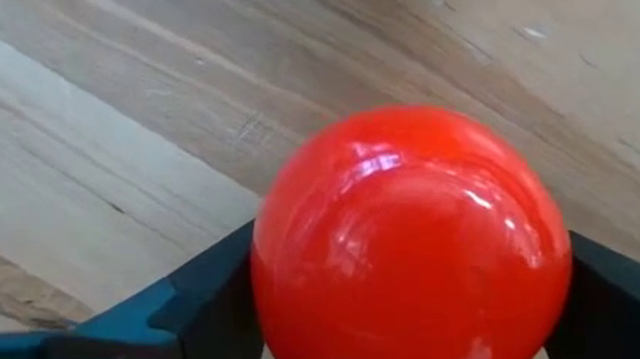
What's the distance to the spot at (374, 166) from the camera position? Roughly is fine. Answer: roughly 7 centimeters
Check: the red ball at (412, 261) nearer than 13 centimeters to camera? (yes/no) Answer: yes
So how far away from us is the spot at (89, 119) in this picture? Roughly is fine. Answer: roughly 11 centimeters
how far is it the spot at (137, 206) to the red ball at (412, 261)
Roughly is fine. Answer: roughly 7 centimeters
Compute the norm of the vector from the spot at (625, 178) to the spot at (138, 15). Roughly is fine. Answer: roughly 12 centimeters
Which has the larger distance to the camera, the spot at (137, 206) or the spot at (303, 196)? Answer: the spot at (137, 206)
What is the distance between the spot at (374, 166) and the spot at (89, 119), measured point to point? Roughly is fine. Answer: roughly 7 centimeters
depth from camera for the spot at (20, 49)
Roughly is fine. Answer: roughly 11 centimeters
